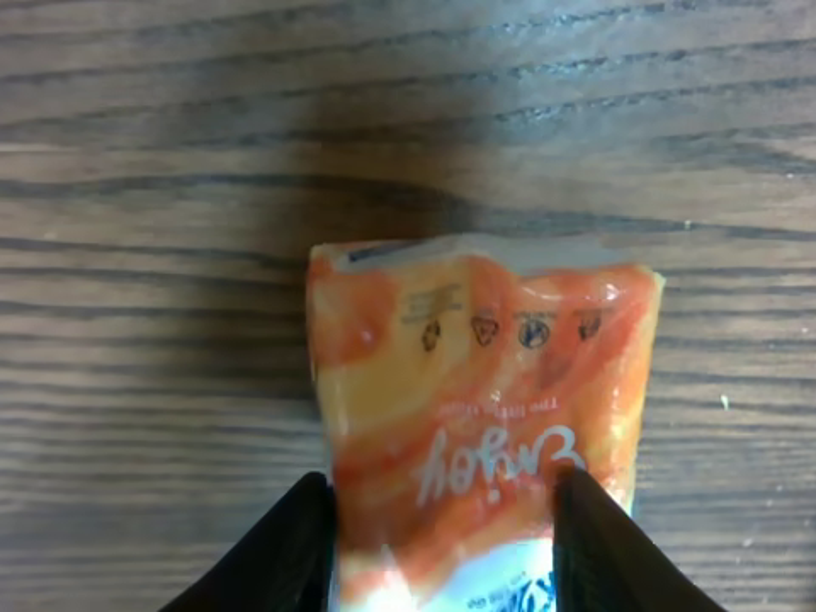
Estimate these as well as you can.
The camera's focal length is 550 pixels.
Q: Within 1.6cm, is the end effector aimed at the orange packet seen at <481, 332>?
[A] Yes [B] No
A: [B]
